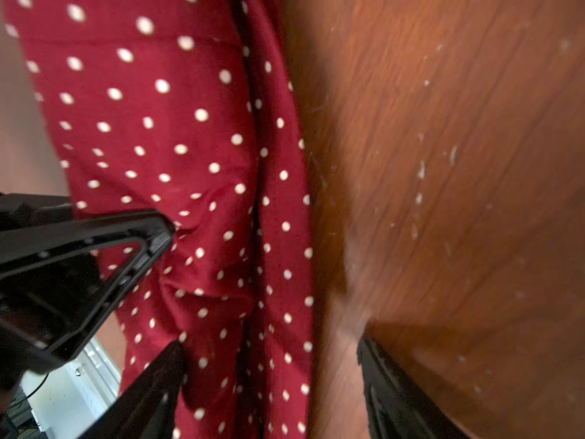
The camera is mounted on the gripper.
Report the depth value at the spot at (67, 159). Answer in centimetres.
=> 9.5 centimeters
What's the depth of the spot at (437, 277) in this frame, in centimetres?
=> 8.1 centimeters
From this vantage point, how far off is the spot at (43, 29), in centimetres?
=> 6.9 centimeters
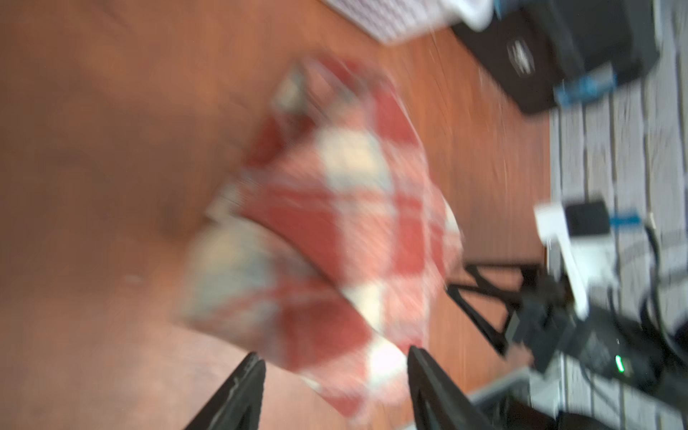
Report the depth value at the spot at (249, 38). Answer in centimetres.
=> 20.6 centimeters
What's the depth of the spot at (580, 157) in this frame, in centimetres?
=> 59.0 centimeters
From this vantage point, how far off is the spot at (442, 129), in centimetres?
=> 35.2 centimeters
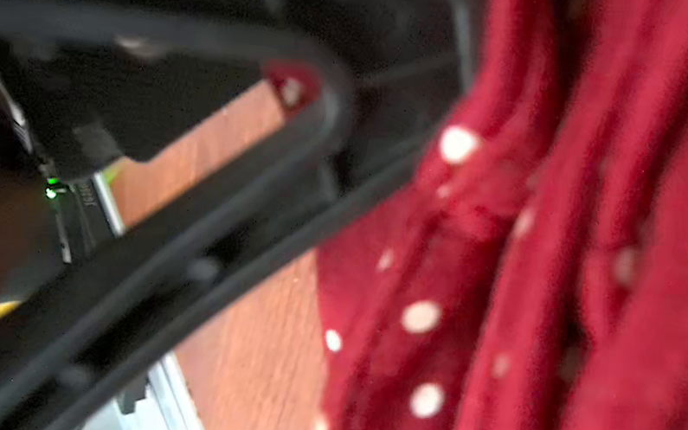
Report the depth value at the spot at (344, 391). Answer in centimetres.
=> 7.6 centimeters
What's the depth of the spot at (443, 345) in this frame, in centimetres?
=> 7.5 centimeters
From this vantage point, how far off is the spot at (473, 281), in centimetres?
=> 7.4 centimeters
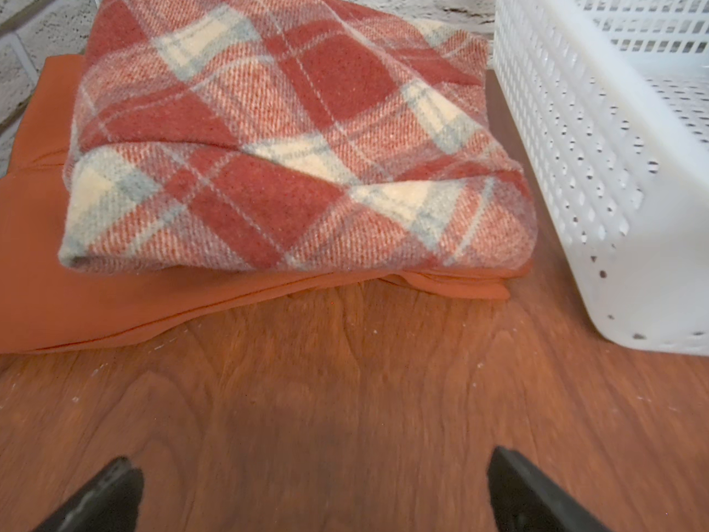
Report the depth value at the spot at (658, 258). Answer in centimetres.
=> 14.1 centimeters
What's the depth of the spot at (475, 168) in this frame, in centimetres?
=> 17.0 centimeters
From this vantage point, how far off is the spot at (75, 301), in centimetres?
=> 16.5 centimeters
